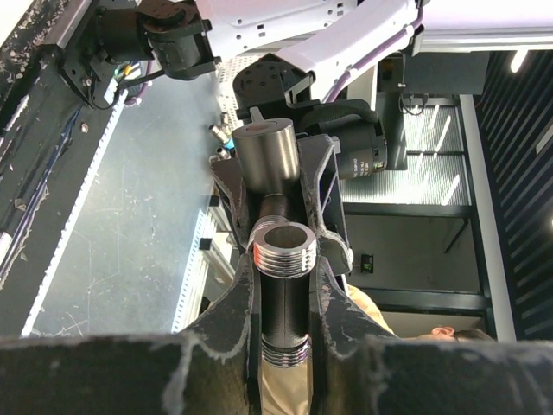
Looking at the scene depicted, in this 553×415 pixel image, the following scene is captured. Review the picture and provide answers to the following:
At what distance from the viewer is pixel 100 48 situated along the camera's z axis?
1.578 ft

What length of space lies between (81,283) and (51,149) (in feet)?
0.545

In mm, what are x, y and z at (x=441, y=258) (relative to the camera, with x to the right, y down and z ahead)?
(1874, 583, 4129)

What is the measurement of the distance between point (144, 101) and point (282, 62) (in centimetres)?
32.6

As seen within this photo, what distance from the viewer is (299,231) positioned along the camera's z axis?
120mm

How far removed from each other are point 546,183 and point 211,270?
135.68 inches

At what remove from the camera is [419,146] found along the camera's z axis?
4.447 meters

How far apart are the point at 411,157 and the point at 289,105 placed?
4.431 metres

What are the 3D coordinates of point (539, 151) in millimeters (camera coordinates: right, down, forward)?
(2418, -512, 3296)

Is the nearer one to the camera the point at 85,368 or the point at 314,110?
the point at 85,368

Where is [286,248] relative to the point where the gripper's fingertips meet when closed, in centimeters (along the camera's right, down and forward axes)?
(-0.1, -0.6, -3.0)

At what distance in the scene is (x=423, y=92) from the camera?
3.177ft

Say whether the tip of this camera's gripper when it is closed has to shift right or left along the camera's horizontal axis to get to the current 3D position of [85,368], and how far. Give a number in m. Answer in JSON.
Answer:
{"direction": "left", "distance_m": 0.021}

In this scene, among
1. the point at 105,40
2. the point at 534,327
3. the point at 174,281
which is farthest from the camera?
the point at 534,327

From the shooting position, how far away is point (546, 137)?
10.436ft

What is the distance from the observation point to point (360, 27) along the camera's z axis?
39.3 cm

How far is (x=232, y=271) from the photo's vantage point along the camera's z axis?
100.8cm

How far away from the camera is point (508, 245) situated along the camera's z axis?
383.9 centimetres

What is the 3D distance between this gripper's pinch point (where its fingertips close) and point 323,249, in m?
0.092

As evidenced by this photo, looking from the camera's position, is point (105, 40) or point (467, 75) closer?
point (105, 40)

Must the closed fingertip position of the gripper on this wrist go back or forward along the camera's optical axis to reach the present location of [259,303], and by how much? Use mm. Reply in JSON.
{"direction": "back", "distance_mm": 58}

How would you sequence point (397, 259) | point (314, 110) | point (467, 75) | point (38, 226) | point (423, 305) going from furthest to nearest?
point (397, 259)
point (423, 305)
point (467, 75)
point (38, 226)
point (314, 110)

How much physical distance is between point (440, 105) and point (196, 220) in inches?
178.02

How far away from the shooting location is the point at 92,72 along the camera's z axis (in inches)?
18.39

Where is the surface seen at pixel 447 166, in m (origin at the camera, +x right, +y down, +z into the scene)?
(2.023, -0.486, 4.323)

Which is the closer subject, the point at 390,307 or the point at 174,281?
the point at 174,281

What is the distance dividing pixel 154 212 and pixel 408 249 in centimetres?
401.5
